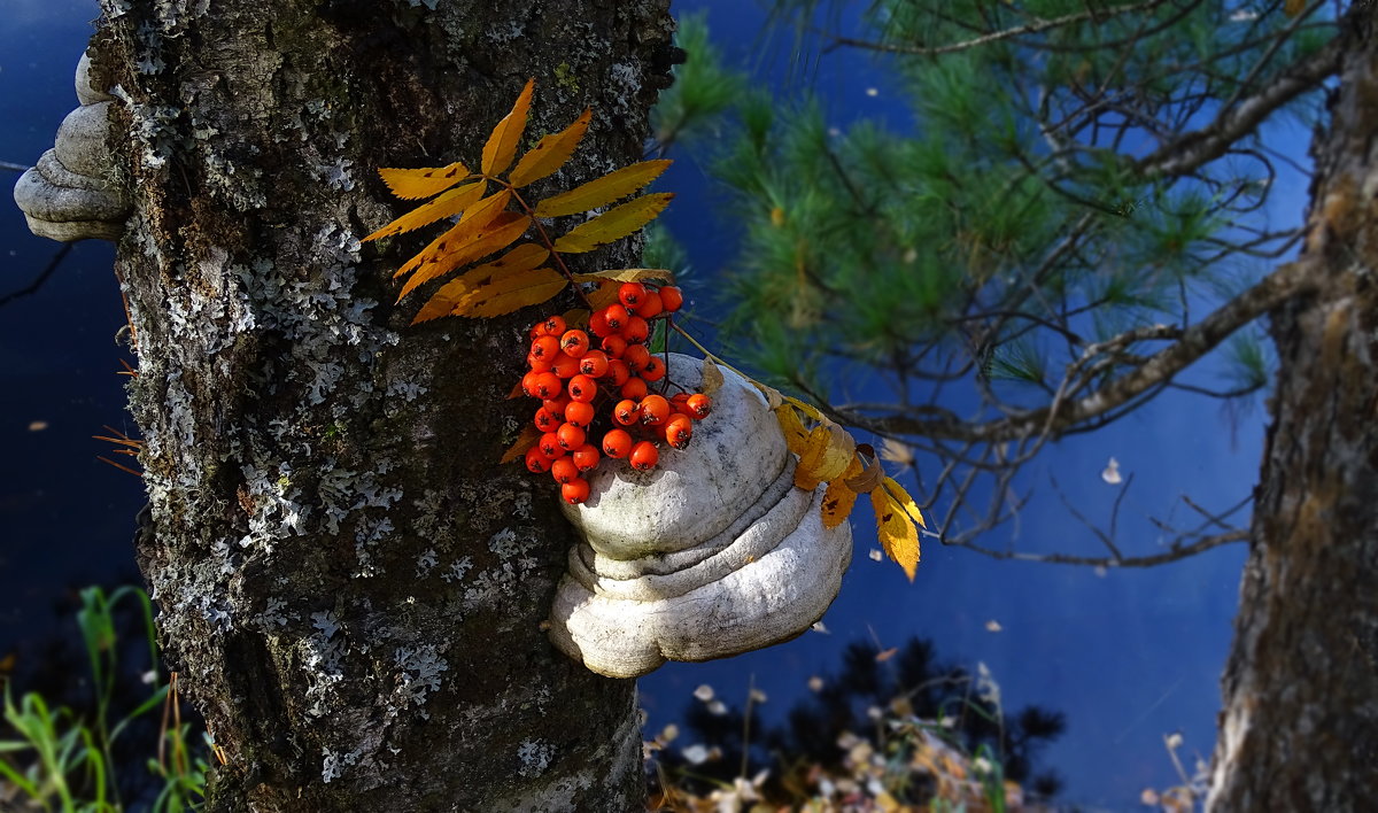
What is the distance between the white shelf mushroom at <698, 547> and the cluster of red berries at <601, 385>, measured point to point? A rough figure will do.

Approximately 6cm.

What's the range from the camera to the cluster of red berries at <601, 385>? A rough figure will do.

Approximately 36cm.

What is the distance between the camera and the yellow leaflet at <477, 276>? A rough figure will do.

Approximately 35cm.

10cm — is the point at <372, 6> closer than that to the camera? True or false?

False.

